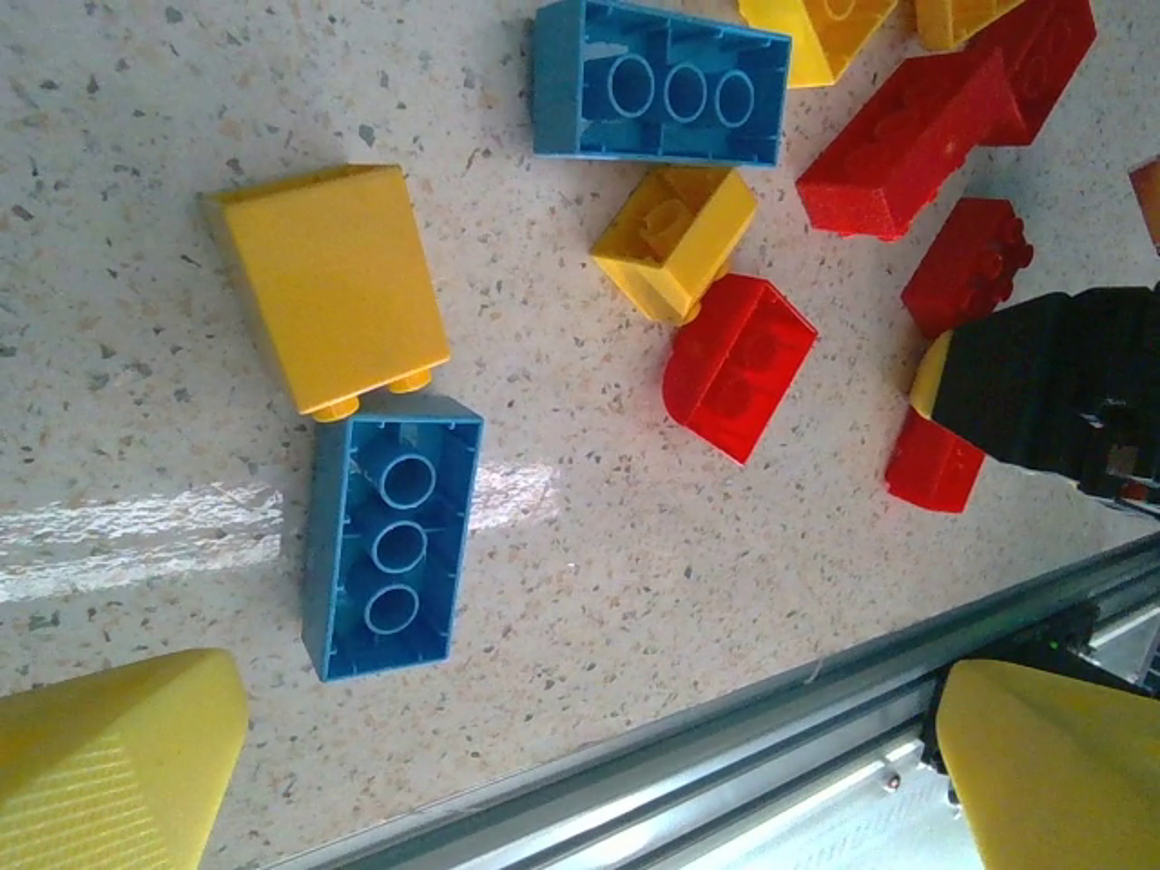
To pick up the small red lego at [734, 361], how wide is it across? 3.7 cm
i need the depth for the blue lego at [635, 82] 15.9 cm
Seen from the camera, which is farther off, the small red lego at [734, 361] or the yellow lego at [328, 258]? the small red lego
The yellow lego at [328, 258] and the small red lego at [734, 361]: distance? 12.1 cm
